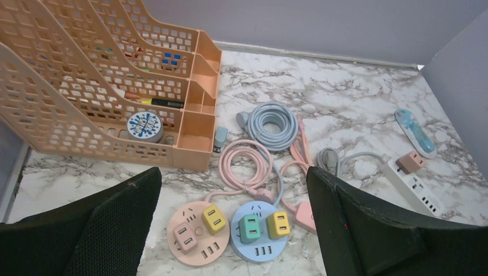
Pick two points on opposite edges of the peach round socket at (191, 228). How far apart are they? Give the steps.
Actual span ≈ 10.5 cm
Edges: (175, 212), (218, 256)
Span in pixels = √((218 - 175)² + (256 - 212)²) = 62 px
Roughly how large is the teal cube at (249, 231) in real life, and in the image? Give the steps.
Actual span ≈ 4.5 cm
Edges: (248, 214), (250, 242)
Span in pixels = √((250 - 248)² + (242 - 214)²) = 28 px
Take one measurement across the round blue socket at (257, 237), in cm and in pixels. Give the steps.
Actual span ≈ 10.5 cm
Edges: (245, 204), (266, 261)
Span in pixels = √((266 - 245)² + (261 - 204)²) = 61 px
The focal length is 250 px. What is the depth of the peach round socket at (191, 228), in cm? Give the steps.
Depth = focal length × actual span / span in pixels = 250 × 10.5 / 62 = 42.3 cm
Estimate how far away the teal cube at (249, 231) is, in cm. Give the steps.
Depth = focal length × actual span / span in pixels = 250 × 4.5 / 28 = 40.2 cm
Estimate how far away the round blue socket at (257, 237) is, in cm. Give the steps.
Depth = focal length × actual span / span in pixels = 250 × 10.5 / 61 = 43.0 cm
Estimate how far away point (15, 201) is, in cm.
41.6
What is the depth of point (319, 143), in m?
0.62
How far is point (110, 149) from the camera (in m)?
0.45
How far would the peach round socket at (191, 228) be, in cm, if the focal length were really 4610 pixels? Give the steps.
Depth = focal length × actual span / span in pixels = 4610 × 10.5 / 62 = 780.7 cm
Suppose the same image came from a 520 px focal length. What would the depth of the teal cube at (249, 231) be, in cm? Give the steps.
Depth = focal length × actual span / span in pixels = 520 × 4.5 / 28 = 83.6 cm
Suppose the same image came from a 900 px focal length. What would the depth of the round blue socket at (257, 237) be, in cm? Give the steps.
Depth = focal length × actual span / span in pixels = 900 × 10.5 / 61 = 154.9 cm
